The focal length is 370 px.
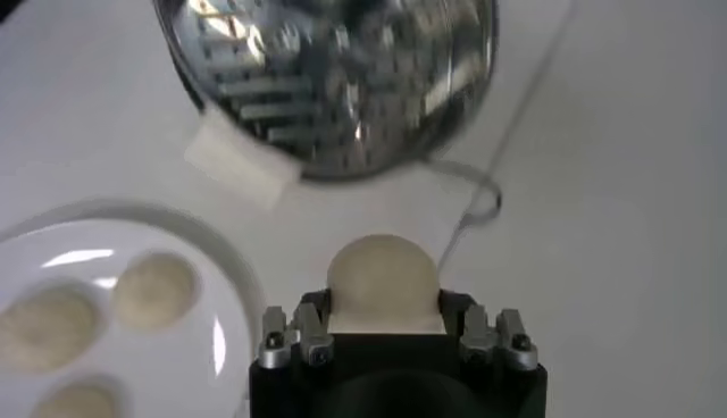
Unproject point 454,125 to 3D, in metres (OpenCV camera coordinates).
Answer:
(0.084, -0.082, 0.357)

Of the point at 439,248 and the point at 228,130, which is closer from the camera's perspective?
the point at 228,130

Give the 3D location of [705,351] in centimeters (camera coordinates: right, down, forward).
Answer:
(67.8, 28.2, 74.1)

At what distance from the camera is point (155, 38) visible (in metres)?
0.45

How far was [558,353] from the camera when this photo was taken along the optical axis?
0.65 metres

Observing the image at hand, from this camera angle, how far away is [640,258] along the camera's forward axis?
712 mm

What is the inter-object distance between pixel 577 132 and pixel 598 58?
0.15m

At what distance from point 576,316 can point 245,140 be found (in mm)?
652

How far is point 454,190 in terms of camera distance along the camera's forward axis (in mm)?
589

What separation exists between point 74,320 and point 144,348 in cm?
7.9

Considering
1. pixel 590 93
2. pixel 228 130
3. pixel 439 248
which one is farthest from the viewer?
pixel 590 93

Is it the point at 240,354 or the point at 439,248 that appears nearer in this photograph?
the point at 240,354

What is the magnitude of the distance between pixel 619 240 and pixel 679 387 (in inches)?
12.76

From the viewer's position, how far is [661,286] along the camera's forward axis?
0.72 meters

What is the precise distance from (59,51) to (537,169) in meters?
0.69

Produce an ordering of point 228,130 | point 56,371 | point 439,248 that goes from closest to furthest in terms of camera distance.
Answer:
point 228,130 → point 56,371 → point 439,248

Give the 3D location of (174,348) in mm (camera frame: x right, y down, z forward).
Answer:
(-234, 166, 447)

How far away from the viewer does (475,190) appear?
1.972ft

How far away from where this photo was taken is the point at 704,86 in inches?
24.36

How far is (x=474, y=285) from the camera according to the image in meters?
0.59

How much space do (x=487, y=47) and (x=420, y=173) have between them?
9.31 inches

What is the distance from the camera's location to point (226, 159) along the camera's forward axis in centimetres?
28.4
